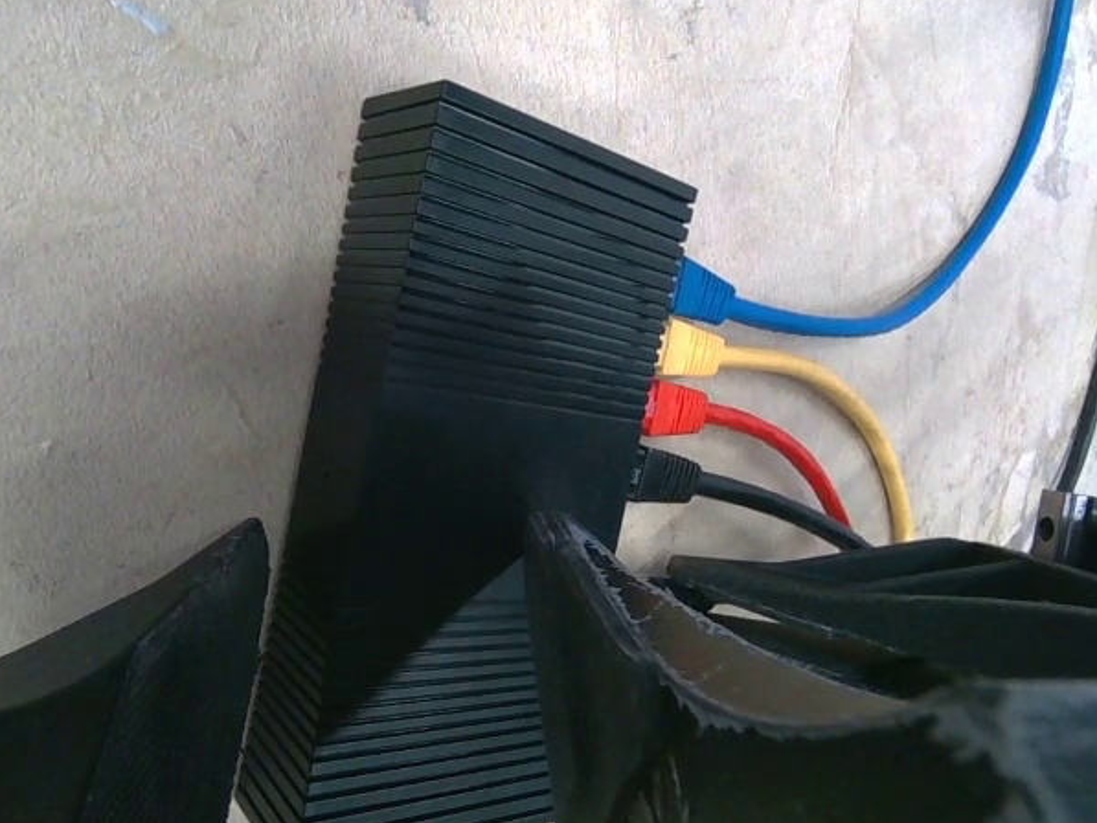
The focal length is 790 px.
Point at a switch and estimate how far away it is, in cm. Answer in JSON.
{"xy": [487, 355], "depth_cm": 14.1}
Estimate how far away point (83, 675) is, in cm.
7.5
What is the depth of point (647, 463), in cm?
18.3
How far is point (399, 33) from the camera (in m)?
0.15
